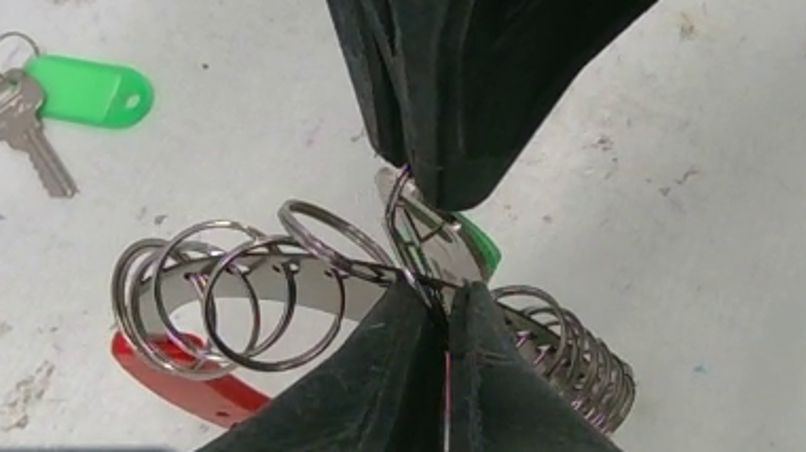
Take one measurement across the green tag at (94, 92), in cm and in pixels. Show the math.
Real size ≈ 3.9 cm
Edge pixels: (40, 85), (151, 101)
Size in pixels = √((151 - 40)² + (101 - 85)²) = 112 px
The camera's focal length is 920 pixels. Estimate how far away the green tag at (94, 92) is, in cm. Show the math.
Depth = focal length × real size / size in pixels = 920 × 3.9 / 112 = 32.0 cm
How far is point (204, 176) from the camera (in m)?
0.297
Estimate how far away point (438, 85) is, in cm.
11.3
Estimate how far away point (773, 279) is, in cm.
28.0
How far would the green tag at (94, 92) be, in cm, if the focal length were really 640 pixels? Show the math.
Depth = focal length × real size / size in pixels = 640 × 3.9 / 112 = 22.3 cm
